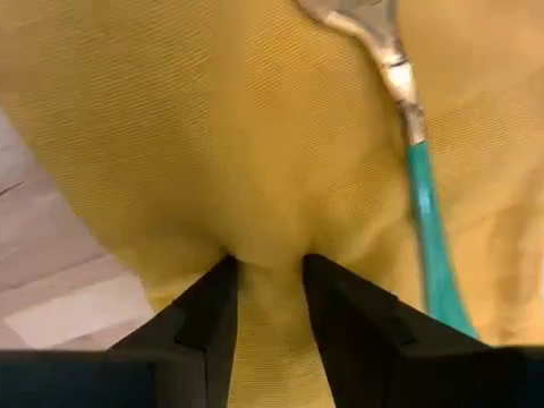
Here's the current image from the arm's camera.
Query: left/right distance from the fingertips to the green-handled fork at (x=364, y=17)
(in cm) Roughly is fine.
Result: right: 2
